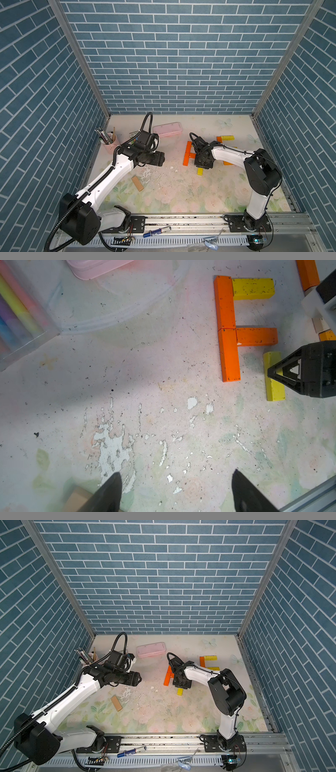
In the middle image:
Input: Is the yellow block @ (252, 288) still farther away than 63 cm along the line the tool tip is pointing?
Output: no
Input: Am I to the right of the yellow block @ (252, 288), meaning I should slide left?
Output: no
